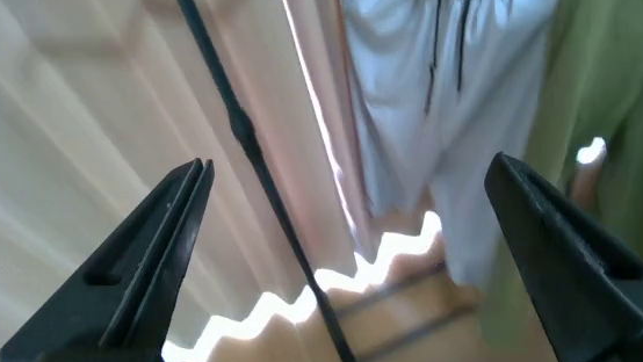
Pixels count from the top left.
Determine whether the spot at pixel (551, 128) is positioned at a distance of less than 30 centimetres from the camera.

No.

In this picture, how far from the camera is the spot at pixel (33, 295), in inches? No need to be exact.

34

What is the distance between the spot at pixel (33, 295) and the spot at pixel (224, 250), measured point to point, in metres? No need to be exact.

0.44

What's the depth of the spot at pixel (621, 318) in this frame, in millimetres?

88

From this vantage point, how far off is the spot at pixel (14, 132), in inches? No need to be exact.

26

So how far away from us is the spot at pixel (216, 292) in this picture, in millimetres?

1078

